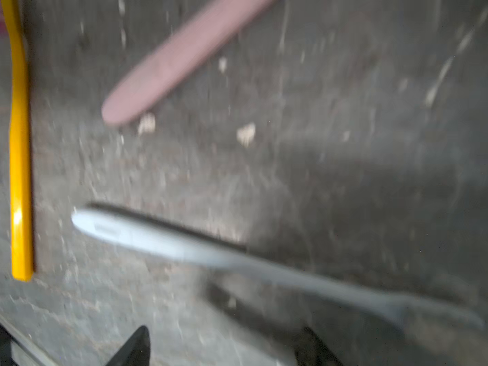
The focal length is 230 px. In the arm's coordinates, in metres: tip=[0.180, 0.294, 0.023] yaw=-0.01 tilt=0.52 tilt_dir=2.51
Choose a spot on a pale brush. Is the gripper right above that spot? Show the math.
Pale brush: at (159, 245)
Going straight down, the gripper lands at: (241, 317)
Error right in the picture: about -0.044 m
Error up in the picture: about 0.027 m
Picture right, in the arm's axes = (cos(yaw), sin(yaw)) = (cos(-0.01), sin(-0.01)) = (1.000, -0.010)
Picture up, in the arm's axes = (-sin(yaw), cos(yaw)) = (0.010, 1.000)
Move = error right * picture right + error up * picture up = -0.044 * (1.000, -0.010) + 0.027 * (0.010, 1.000) = (-0.044, 0.027) m
New position = tip + move = (0.180, 0.294) + (-0.044, 0.027) = (0.136, 0.321) m
Distance to move = sqrt((-0.044)^2 + 0.027^2) = 0.052 m
Lined up (within 0.02 m)? 0.052 >= 0.02, so no
